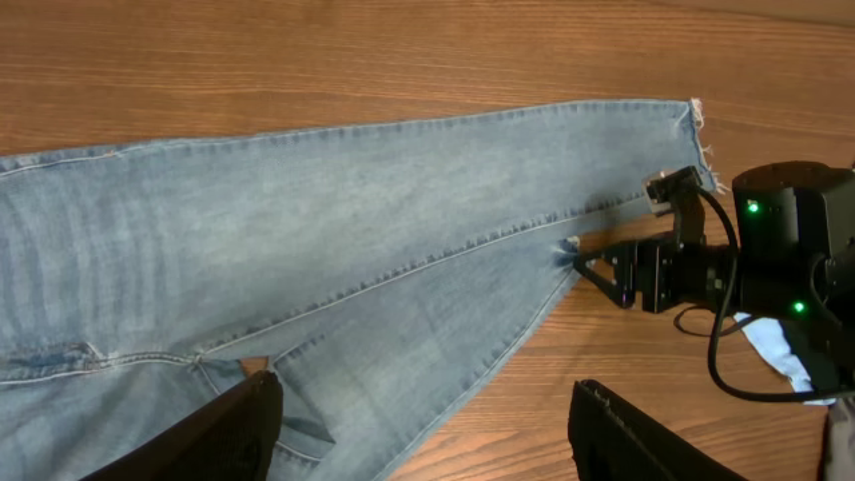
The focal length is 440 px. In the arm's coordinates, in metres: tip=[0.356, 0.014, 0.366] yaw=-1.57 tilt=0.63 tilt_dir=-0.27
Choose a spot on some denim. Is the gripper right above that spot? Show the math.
Denim: pixel (349, 251)
Going straight down, the gripper lands at: (359, 323)
Error right in the image ≈ -0.013 m
Error up in the image ≈ 0.076 m
Image right, in the arm's axes = (cos(yaw), sin(yaw)) = (cos(-1.57), sin(-1.57)) = (0.001, -1.000)
Image up, in the arm's axes = (-sin(yaw), cos(yaw)) = (1.000, 0.001)
Move = error right × image right + error up × image up = -0.013 × (0.001, -1.000) + 0.076 × (1.000, 0.001) = (0.076, 0.013) m
Goal = tip + move = (0.356, 0.014) + (0.076, 0.013) = (0.432, 0.027) m
Length of the move = √(0.076² + 0.013²) = 0.077 m
Lined up (within 0.02 m)? 0.077 ≥ 0.02, so no
